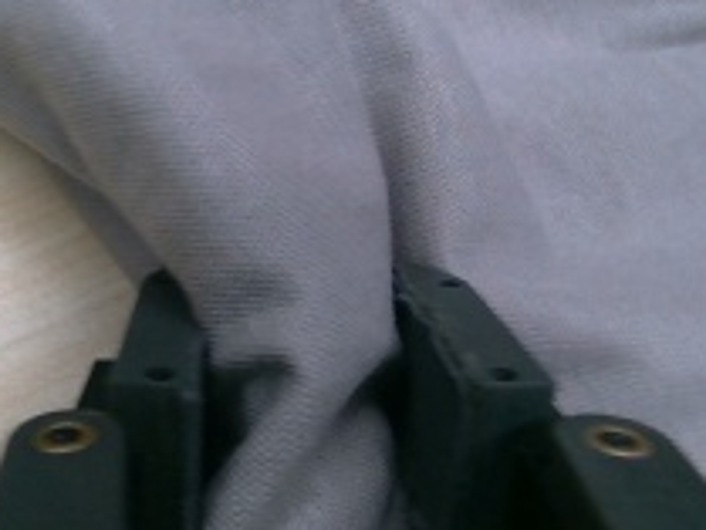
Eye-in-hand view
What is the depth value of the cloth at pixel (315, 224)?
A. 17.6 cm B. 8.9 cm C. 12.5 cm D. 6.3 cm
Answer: B
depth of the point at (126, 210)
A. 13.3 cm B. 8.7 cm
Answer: B
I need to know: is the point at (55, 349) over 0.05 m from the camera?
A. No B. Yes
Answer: B
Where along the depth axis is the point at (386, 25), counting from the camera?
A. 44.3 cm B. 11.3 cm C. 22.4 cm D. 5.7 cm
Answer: B
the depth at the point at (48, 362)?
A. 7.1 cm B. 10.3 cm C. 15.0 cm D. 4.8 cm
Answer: B
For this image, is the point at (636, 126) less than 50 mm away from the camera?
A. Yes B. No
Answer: B
